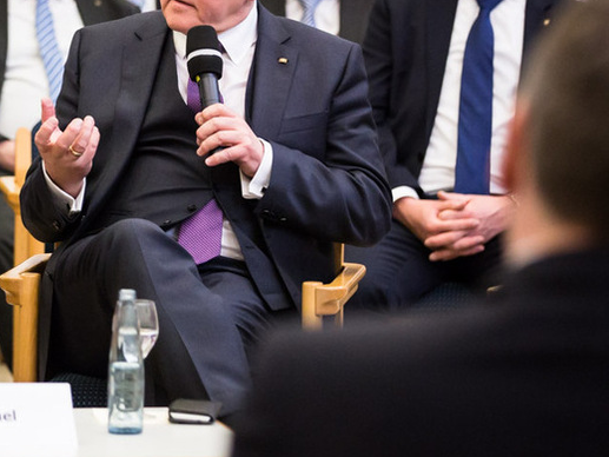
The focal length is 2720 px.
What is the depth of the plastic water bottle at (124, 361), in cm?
455.9
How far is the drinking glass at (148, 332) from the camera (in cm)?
475.0
